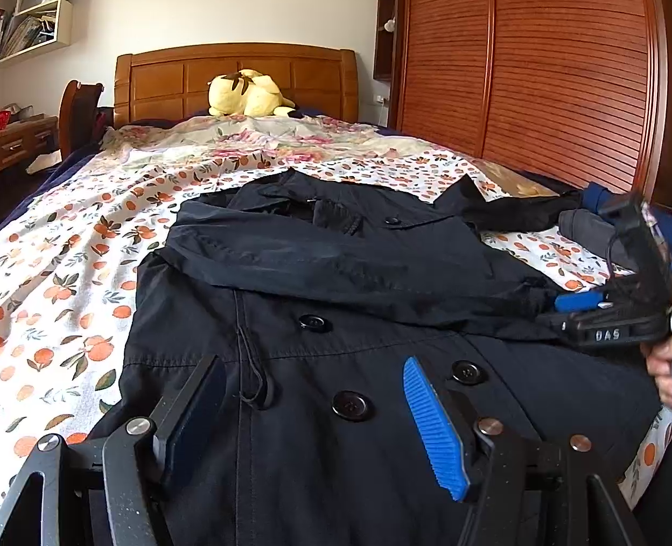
Which of pixel (442, 538) and the yellow plush toy near (247, 92) is at the greater distance from the camera? Reply in plain English.
The yellow plush toy near (247, 92) is the farther one.
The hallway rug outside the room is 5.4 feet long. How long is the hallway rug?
The hallway rug is 5.4 feet long.
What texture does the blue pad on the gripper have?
Fine parallel ridges
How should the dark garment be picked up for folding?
Grip it gently by the fabric edges, keeping clear of the buttons and the drawstring.
Find the depth of the black coat near (323, 348). Reply in plain English.
Roughly 9.4 inches.
Which sits closer to the camera, pixel (408, 520) or pixel (273, 351), in this frame? Reply in plain English.
Pixel (408, 520) is closer.
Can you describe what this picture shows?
A black buttoned coat lies partly folded on a bed in a bedroom, with gripper jaws in the foreground and another gripper at the right.
